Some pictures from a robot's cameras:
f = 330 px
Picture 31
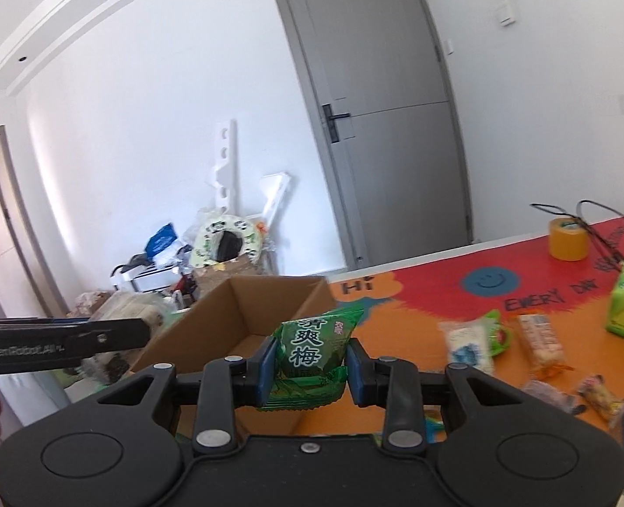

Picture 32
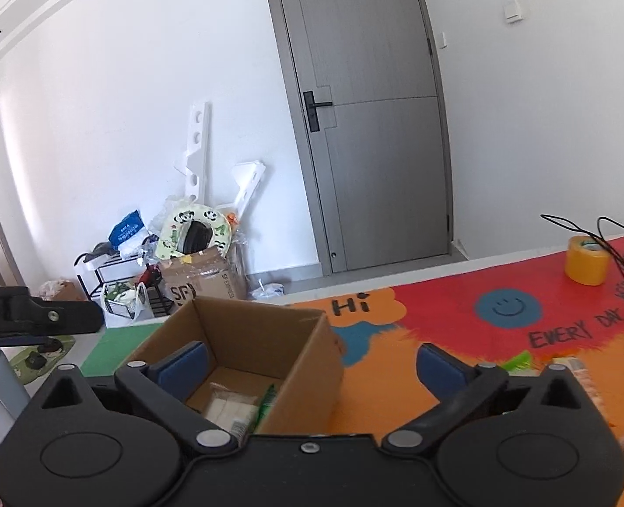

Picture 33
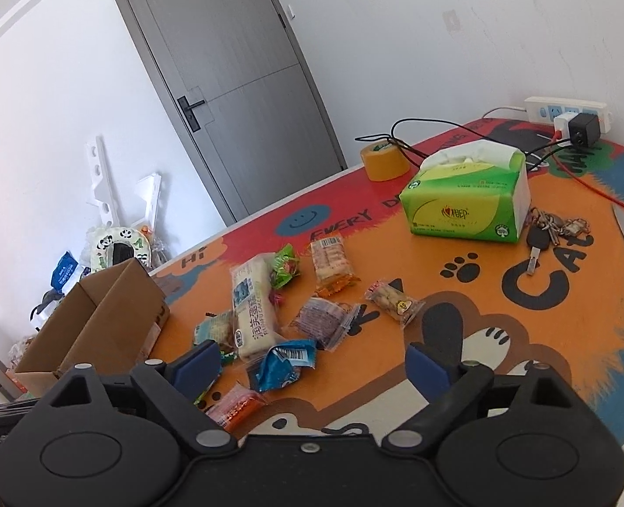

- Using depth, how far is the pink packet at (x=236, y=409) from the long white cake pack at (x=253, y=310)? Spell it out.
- Ten centimetres
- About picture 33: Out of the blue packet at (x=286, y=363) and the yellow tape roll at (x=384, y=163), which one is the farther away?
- The yellow tape roll
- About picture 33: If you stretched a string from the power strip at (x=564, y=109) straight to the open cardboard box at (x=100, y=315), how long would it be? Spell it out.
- Seventy-nine centimetres
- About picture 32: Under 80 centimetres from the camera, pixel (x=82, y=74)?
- No
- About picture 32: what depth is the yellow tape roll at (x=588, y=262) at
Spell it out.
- Thirty-six centimetres
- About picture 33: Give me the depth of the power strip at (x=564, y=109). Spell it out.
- Forty-two centimetres
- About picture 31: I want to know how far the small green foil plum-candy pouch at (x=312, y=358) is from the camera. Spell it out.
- Twelve centimetres
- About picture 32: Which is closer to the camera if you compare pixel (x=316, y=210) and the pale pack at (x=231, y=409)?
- The pale pack at (x=231, y=409)
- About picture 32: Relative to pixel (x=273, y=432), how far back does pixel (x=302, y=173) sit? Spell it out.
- One hundred sixty-four centimetres
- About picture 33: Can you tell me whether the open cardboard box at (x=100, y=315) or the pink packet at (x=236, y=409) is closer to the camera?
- The pink packet
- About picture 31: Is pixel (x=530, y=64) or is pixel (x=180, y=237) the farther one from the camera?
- Pixel (x=180, y=237)
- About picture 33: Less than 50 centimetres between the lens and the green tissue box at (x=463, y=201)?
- Yes
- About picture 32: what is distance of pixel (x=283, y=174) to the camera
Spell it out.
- One hundred eighty-three centimetres
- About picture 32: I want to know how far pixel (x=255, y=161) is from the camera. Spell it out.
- One hundred seventy-five centimetres
